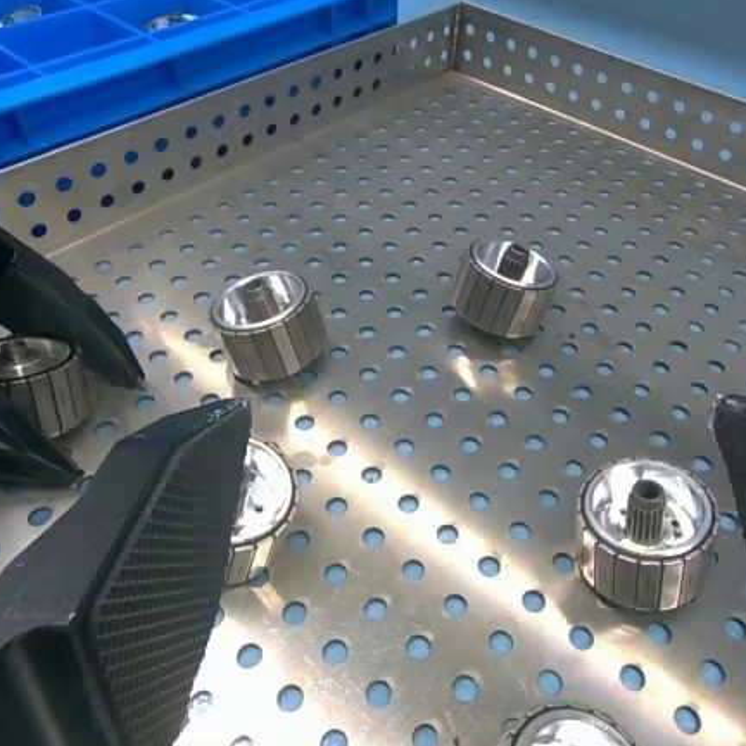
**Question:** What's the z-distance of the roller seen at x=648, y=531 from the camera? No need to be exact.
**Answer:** The roller seen at x=648, y=531 sits about 19 centimetres away.

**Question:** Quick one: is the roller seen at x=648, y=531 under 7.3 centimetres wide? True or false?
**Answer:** True

